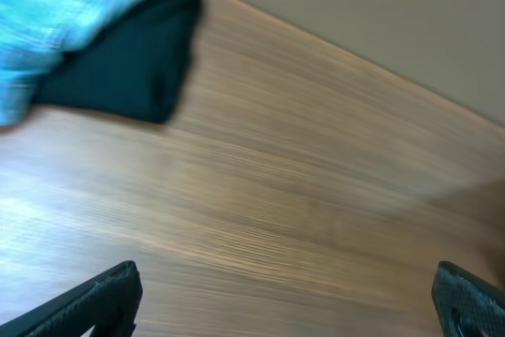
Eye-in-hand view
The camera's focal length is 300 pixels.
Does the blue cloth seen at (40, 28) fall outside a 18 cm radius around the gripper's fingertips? yes
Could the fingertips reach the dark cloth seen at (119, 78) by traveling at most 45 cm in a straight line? yes
